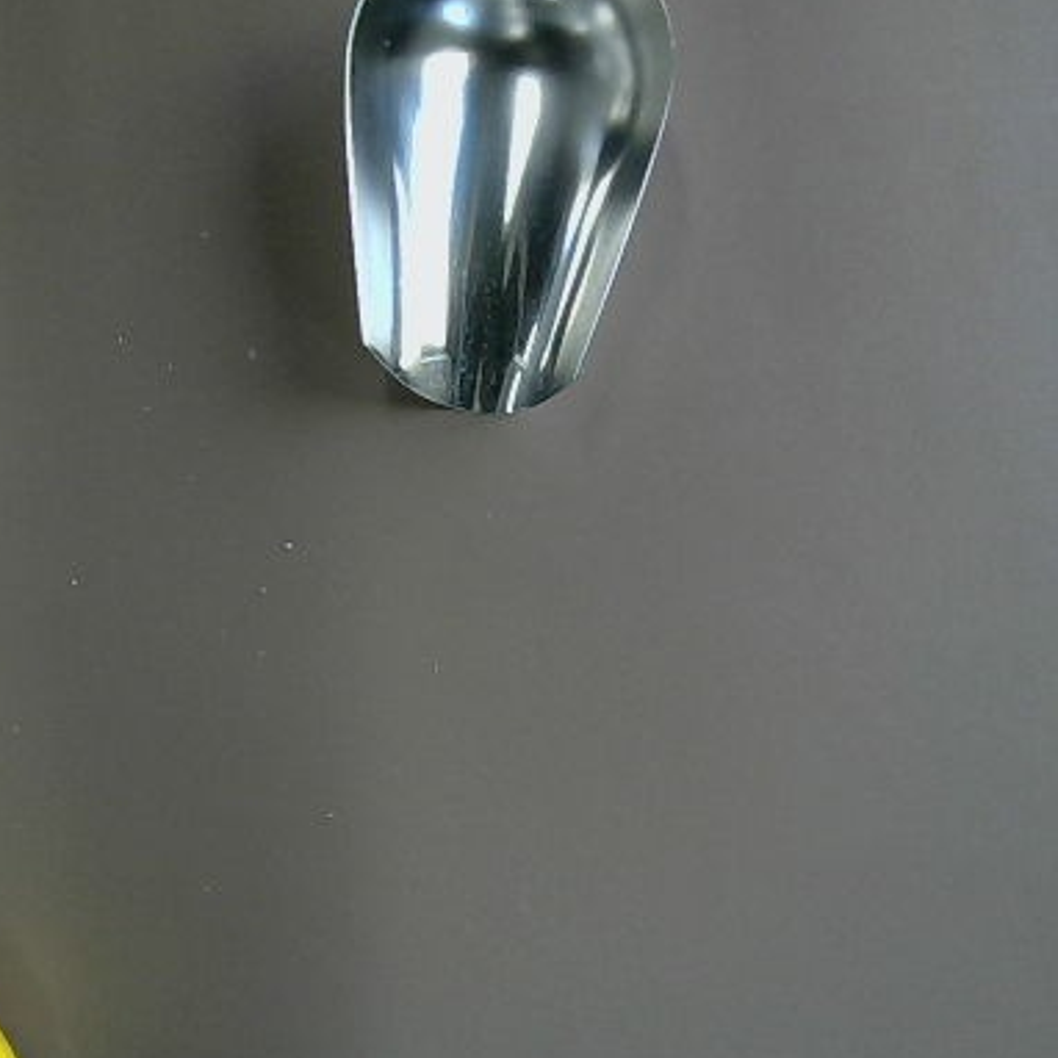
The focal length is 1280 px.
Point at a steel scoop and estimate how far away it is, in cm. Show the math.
Position in the image: (510, 48)
Opposite edges: (347, 144), (655, 144)
Apparent size = 655 - 347 = 308 px
Real size: about 9.2 cm
Depth = focal length * real size / apparent size = 1280 * 9.2 / 308 = 38.2 cm
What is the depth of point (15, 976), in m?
0.41
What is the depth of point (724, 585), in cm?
40.6
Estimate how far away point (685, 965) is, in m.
0.40
